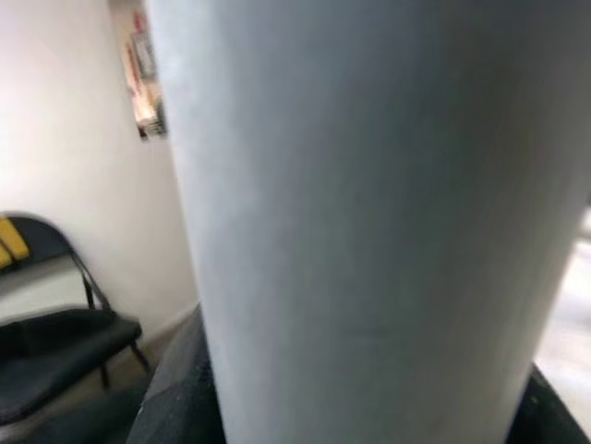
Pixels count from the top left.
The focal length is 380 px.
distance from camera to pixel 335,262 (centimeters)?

5.0 centimeters

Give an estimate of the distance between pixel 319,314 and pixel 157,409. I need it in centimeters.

3.4 centimeters

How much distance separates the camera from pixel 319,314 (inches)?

2.1 inches

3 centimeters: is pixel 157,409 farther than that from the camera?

yes

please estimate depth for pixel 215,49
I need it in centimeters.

4.4 centimeters

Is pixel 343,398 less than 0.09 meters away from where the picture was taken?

yes

